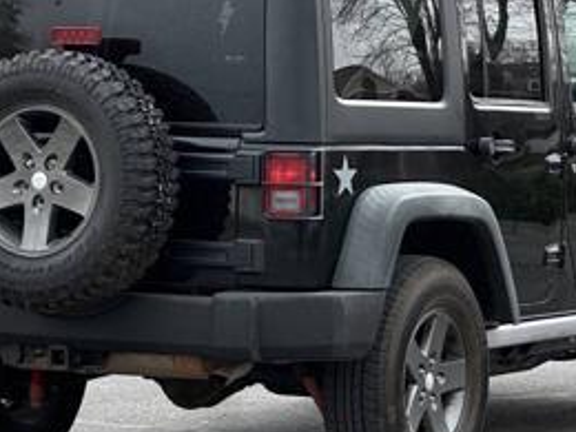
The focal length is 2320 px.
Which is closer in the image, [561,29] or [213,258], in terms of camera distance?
[213,258]

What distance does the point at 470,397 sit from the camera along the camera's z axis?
8.36 metres

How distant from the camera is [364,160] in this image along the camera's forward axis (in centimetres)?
796

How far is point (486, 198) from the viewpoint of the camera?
864 cm

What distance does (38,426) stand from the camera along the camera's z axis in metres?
9.11

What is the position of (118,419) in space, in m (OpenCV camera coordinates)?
(-0.75, 0.91, 10.37)

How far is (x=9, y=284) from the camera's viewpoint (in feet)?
25.5

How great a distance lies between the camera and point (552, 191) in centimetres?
910

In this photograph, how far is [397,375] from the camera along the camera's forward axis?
791 centimetres

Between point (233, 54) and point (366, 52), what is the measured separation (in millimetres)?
523

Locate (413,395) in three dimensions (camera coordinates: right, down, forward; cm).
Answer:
(44, 63, 812)

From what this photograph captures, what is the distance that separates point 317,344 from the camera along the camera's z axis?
7.65 m

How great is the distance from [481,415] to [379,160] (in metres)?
1.08

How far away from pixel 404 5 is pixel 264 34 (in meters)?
0.73

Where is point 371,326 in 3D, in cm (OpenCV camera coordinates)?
(28, 37, 780)

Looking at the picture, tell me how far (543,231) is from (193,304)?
1.87 m

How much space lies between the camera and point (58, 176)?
25.5ft

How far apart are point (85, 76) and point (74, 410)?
6.66 feet

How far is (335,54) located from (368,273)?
0.77m

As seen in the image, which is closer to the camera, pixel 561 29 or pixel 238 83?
pixel 238 83
